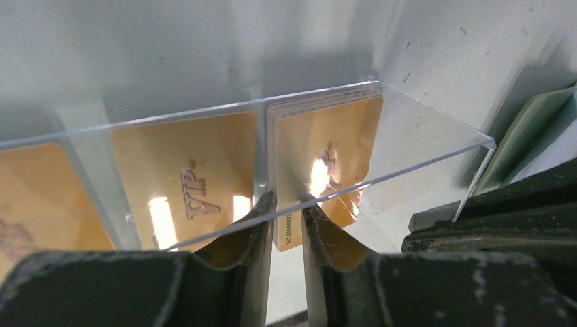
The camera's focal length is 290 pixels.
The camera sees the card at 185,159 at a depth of 0.12 meters.
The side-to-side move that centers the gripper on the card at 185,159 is 0.04 meters left.
